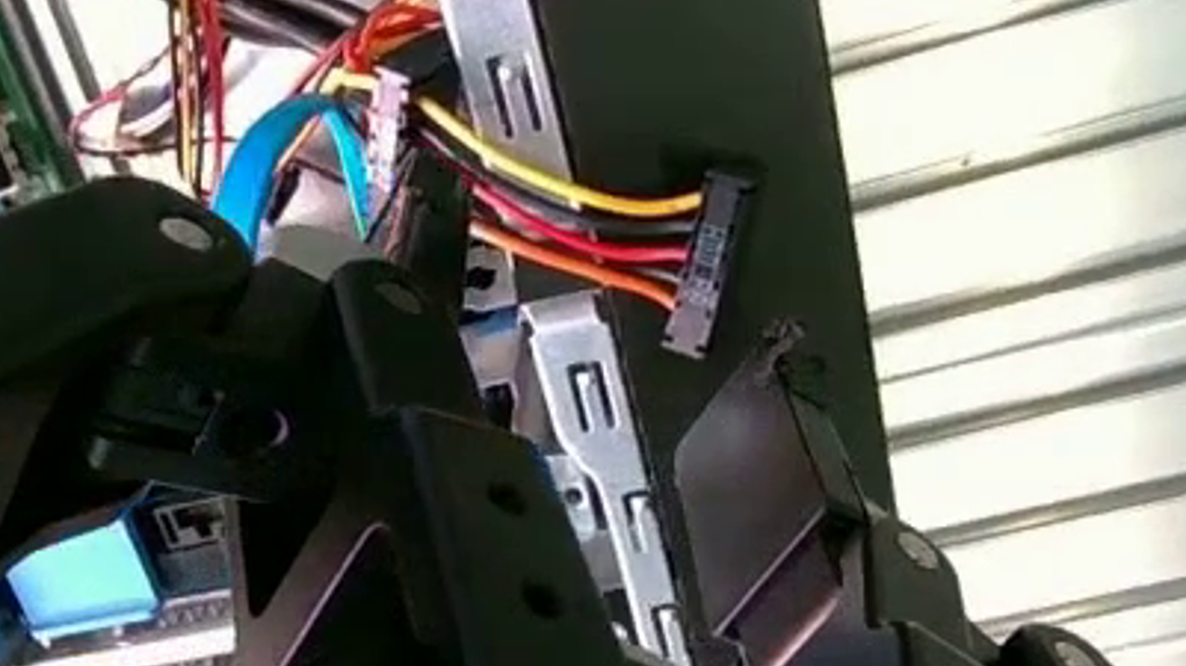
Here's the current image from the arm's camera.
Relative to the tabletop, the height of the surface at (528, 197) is one hundred seventy-three millimetres.
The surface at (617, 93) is one hundred seventy-one millimetres above the tabletop.
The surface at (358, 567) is two hundred fifty-seven millimetres above the tabletop.
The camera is three hundred thirty-five millimetres above the tabletop.
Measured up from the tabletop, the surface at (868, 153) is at zero millimetres.
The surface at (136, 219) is two hundred thirty-eight millimetres above the tabletop.
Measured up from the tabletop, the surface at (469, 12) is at one hundred sixty-six millimetres.
